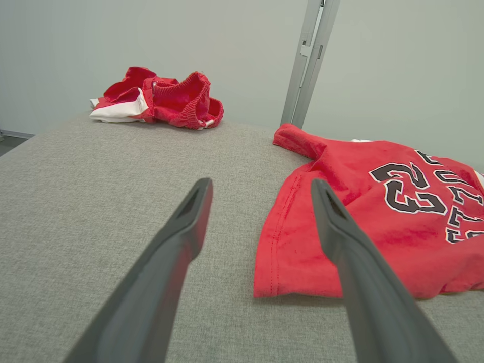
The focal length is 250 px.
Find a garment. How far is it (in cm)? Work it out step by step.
Location: (147, 99)
Endpoints: (104, 92), (220, 102)
Size in the image = √((220 - 104)² + (102 - 92)²) = 116 px
Actual size ≈ 18.8 cm
Distance = focal length · actual size / size in the image = 250 · 18.8 / 116 = 40.5 cm
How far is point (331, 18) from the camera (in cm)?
63.0
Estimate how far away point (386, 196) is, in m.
0.278
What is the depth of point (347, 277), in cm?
7.1
